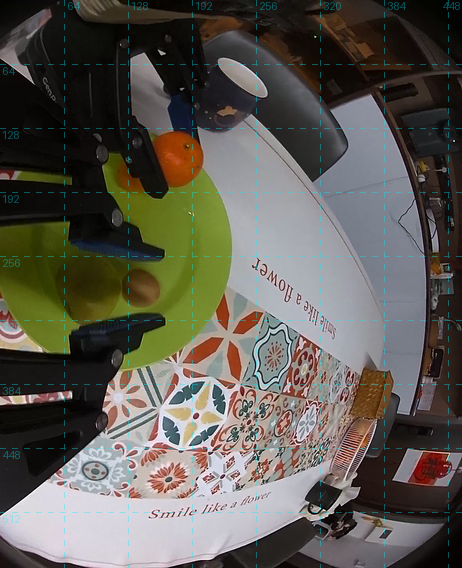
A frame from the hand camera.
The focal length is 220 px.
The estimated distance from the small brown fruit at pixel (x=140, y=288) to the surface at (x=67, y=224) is nine centimetres.
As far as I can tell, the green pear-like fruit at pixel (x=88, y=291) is twelve centimetres from the camera.
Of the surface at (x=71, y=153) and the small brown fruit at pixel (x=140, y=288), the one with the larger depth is the small brown fruit at pixel (x=140, y=288).
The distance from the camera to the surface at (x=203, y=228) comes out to twenty-one centimetres.
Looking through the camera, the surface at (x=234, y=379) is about twenty-four centimetres away.
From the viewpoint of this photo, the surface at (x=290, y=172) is thirty-four centimetres away.
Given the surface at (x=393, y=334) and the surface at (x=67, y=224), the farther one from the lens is the surface at (x=393, y=334).
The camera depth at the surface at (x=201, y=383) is twenty-two centimetres.
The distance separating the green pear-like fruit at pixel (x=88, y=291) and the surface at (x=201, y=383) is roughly fifteen centimetres.
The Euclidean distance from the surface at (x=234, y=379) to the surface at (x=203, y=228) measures seventeen centimetres.
